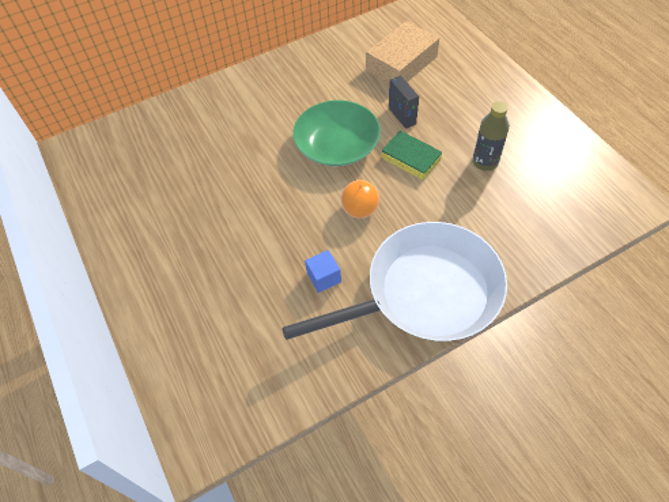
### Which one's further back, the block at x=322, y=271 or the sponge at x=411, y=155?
sponge

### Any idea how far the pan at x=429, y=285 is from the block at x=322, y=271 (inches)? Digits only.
7.7

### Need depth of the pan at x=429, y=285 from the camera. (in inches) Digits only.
42.4

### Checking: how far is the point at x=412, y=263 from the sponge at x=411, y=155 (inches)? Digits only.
9.7

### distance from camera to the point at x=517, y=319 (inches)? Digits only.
78.7

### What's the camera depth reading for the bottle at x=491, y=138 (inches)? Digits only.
44.8

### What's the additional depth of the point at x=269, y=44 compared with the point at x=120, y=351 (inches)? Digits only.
19.9

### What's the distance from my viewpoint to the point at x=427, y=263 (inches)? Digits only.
43.4

